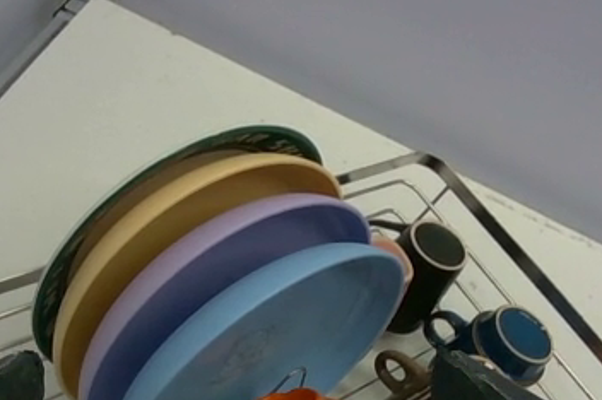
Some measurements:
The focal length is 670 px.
From the wrist camera's view, if the gripper slides right, is it moving toward or away from the black mug at (436, 253)?
=> toward
The blue-lined mug at (508, 335) would linger in the frame longest under a pan in which direction, left or right?
=> right
Which half of the photo could be discarded by mistake without losing the blue-lined mug at (508, 335), right or left?
=> left
